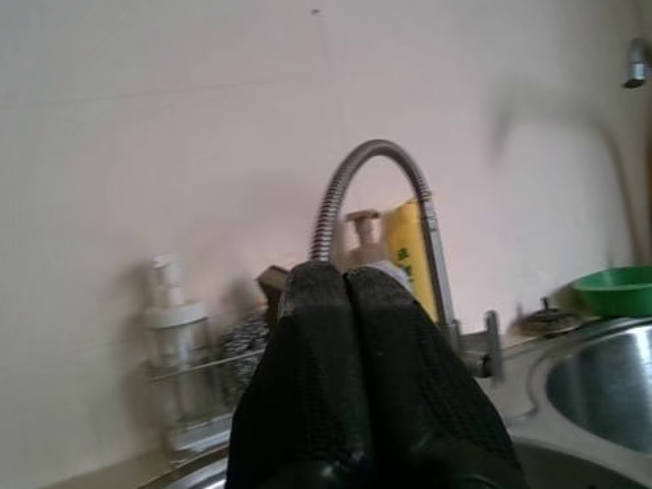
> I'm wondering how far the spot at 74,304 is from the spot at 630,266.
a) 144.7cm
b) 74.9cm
b) 74.9cm
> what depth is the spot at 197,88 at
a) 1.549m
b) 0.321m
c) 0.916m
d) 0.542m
d) 0.542m
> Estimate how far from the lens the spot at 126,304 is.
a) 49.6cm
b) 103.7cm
a) 49.6cm
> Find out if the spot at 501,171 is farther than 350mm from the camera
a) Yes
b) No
a) Yes
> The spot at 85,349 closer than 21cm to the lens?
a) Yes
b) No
b) No
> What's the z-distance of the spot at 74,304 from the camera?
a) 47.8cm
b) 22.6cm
a) 47.8cm
